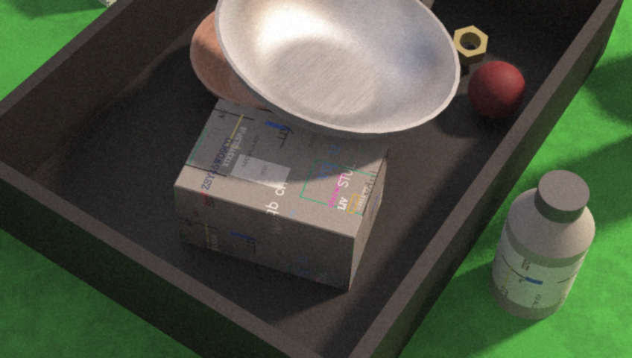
Input: Find the depth of the ball at (496, 89).
(A) 72.5 centimeters (B) 46.5 centimeters
Output: (A)
Input: Not the pixel distance, the real one: how far is the box at (280, 194) from the ball at (496, 89)?
(A) 9.2 centimeters (B) 19.7 centimeters
Output: (B)
Input: Depth to the box at (280, 194), please.
(A) 62.7 centimeters (B) 14.1 centimeters (C) 29.8 centimeters
Output: (A)
Input: I want to know how far the bottle at (542, 246) is from the camera.
(A) 59.5 centimeters (B) 33.4 centimeters (C) 106.2 centimeters
Output: (A)
Input: The surface at (39, 306) is how far from the camera?
(A) 65.0 centimeters (B) 43.6 centimeters (C) 19.7 centimeters (D) 29.3 centimeters
Output: (A)
